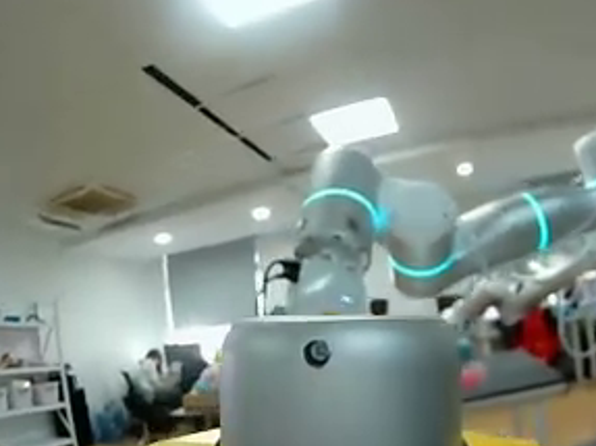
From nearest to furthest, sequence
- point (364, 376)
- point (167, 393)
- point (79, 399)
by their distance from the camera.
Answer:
point (364, 376) → point (79, 399) → point (167, 393)

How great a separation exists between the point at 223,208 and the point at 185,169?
89.4 centimetres

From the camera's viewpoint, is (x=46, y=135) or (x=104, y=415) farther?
(x=104, y=415)

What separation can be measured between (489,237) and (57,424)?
17.144 feet

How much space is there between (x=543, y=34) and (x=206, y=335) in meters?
4.869

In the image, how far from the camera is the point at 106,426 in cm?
471.2

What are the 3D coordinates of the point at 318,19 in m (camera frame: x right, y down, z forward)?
(0.089, -1.111, 2.221)

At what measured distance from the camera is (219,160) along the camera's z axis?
381.9 centimetres

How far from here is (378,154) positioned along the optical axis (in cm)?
402.4

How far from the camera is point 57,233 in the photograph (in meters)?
4.911

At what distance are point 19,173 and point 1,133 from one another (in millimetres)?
701

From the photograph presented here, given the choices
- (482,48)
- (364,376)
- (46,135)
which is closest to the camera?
(364,376)

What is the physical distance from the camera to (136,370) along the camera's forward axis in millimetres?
5239

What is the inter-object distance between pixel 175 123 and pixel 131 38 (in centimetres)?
99.0

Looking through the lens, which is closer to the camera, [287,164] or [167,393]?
[287,164]

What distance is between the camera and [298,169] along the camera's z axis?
4.240 meters

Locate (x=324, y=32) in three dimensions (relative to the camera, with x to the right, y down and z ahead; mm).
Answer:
(130, -1085, 2332)

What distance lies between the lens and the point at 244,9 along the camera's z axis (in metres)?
1.957

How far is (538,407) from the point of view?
130.0 centimetres

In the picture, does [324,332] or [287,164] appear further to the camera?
[287,164]

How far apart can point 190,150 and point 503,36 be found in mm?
2514

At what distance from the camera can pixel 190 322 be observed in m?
5.489

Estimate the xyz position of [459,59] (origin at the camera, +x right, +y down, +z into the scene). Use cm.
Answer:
(105.0, -111.3, 265.3)
